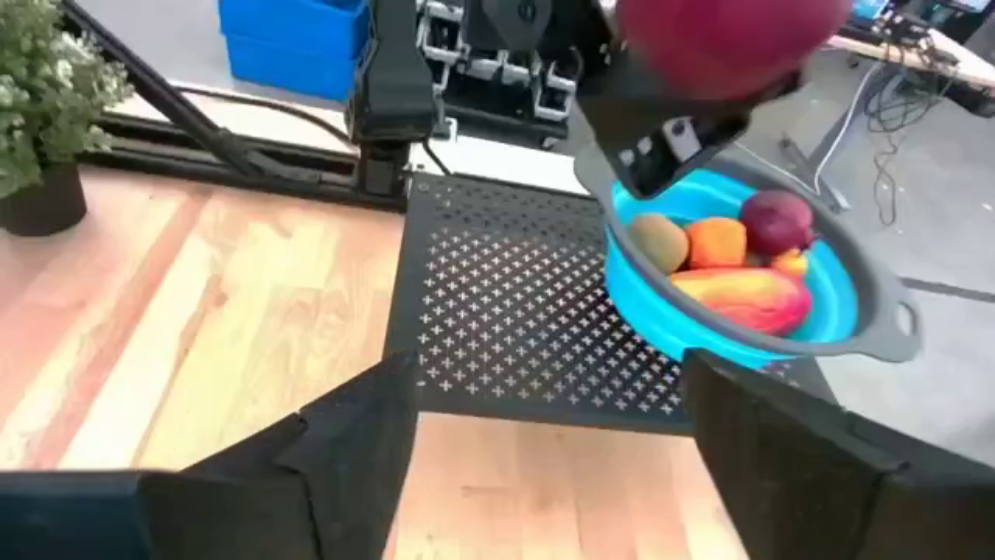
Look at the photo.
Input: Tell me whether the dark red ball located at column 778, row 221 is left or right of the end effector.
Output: Right.
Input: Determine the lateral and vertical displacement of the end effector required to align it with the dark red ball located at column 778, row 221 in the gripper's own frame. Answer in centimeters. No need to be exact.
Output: Right by 18 centimeters; down by 3 centimeters.
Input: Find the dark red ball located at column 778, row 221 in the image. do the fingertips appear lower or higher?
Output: Lower.
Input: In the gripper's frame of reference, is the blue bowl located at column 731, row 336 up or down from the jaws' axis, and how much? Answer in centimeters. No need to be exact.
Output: Down by 7 centimeters.
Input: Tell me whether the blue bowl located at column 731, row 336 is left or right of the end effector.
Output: Right.
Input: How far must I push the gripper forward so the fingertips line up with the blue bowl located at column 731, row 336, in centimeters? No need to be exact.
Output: Roughly 15 centimeters.
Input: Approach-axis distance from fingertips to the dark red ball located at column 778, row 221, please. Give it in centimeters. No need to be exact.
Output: Roughly 24 centimeters.
